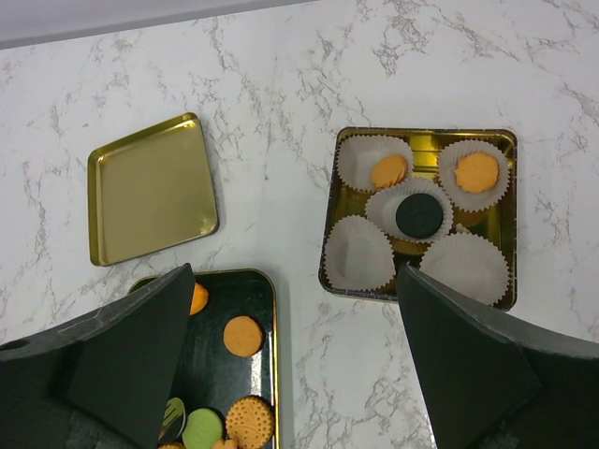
**distance camera the spot at pixel x=203, y=359**
396 mm

**does the camera sit more than 200 mm from the spot at pixel x=106, y=326
Reply YES or NO.**
NO

**The spot at pixel x=468, y=315 — depth?**
92 mm

**Of the spot at pixel x=120, y=434 and the spot at pixel x=534, y=313, which lies nearer to the camera?**
the spot at pixel x=120, y=434

**Estimate depth: the spot at pixel x=317, y=211.**
419 mm

